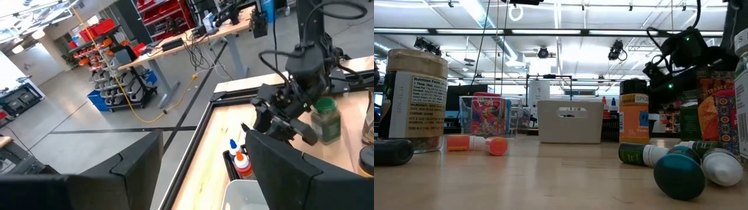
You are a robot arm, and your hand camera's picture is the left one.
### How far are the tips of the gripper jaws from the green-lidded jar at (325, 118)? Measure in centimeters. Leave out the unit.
41.2

